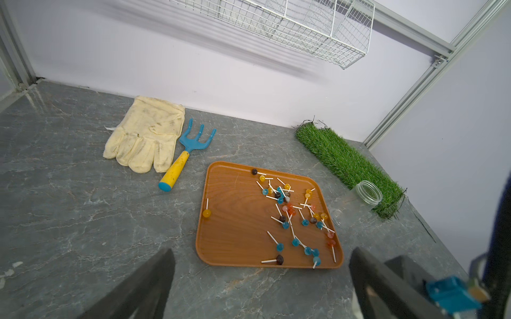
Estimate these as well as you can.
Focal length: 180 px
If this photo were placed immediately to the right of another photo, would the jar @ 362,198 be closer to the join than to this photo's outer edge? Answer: no
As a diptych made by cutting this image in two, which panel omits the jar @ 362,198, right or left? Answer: left
